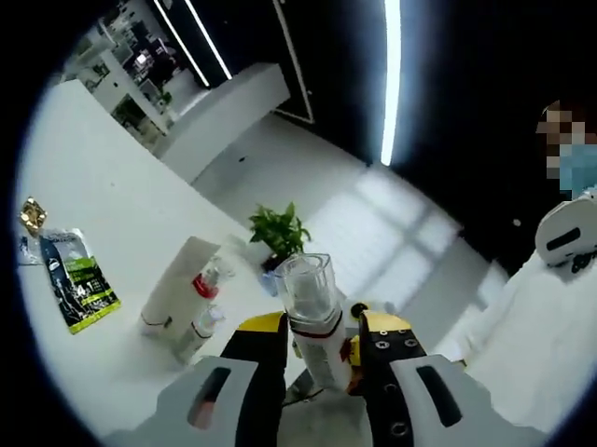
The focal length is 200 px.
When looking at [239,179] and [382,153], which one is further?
[239,179]

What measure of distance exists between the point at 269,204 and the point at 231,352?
2.774 metres

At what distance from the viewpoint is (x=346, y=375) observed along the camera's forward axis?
12.2 centimetres

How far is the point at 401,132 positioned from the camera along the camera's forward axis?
230.0 cm

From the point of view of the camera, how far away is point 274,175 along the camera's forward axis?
2861 millimetres

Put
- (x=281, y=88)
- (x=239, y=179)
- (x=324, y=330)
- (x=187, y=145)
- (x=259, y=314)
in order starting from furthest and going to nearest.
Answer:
1. (x=239, y=179)
2. (x=281, y=88)
3. (x=187, y=145)
4. (x=259, y=314)
5. (x=324, y=330)

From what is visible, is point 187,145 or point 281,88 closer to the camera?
point 187,145

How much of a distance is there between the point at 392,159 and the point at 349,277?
1.803m

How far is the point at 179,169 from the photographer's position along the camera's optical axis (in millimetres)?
2206

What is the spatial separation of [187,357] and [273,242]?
76.8 cm

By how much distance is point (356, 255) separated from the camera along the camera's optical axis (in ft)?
7.813

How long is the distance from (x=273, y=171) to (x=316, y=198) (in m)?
0.834

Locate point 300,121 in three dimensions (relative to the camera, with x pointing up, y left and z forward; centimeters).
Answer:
(194.4, 31.3, 317.6)

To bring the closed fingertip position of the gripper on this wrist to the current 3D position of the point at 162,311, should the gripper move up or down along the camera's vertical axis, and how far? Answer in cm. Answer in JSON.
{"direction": "down", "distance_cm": 5.9}

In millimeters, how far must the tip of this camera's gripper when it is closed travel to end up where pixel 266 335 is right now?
47

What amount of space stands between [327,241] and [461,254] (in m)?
1.902

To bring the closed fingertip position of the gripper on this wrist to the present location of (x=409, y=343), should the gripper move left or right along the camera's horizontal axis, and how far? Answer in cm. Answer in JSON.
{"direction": "right", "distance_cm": 4.2}

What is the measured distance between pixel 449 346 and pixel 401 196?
2.215 m

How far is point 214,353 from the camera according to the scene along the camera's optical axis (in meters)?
0.272

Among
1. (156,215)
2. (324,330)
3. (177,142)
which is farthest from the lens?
(177,142)

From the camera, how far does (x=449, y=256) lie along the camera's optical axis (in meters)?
2.235

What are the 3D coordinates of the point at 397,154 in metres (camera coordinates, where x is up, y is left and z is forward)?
(1.123, -1.188, 2.631)

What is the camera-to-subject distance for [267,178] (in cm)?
286.1

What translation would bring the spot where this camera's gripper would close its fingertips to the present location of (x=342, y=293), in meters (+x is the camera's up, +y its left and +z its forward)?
(-0.720, -0.297, 2.140)

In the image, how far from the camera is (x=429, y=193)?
99.34 inches

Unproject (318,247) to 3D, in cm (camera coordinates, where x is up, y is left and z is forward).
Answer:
(-22.4, -0.5, 246.8)

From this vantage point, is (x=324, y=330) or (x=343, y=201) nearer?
(x=324, y=330)
